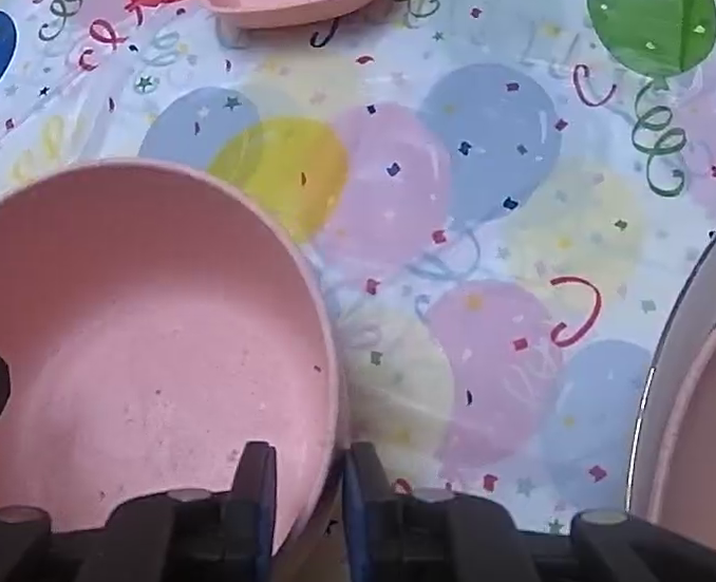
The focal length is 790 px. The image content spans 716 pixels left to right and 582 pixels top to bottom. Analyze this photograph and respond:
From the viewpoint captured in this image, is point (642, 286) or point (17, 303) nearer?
point (17, 303)

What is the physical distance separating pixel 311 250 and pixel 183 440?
67 mm

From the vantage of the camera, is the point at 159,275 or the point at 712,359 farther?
the point at 159,275

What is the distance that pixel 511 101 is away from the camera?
224 millimetres

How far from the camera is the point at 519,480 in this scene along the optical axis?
19.1cm

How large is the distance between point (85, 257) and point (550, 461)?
124 mm

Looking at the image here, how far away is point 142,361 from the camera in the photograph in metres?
0.181

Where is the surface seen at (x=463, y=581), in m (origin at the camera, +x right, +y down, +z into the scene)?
(0.011, 0.030, 0.078)

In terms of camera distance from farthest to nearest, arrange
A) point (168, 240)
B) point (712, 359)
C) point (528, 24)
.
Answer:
1. point (528, 24)
2. point (168, 240)
3. point (712, 359)

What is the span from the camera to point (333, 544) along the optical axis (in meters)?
0.188

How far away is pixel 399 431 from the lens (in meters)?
0.198

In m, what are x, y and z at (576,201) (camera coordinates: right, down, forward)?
(0.061, -0.025, 0.212)

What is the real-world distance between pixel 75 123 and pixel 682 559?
0.223 m

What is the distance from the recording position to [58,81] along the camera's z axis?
0.249 m

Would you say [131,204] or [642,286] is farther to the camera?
[642,286]

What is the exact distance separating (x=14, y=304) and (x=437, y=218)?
113mm

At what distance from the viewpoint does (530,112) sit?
0.223m

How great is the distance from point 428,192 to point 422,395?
0.057 meters

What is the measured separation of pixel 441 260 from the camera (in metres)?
0.212

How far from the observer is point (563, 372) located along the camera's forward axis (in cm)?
19.8

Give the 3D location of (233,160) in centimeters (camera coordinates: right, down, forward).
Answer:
(-3.7, -3.9, 22.9)

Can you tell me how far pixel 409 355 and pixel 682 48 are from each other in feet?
0.420

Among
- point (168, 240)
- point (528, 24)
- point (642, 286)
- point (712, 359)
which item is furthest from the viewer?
point (528, 24)
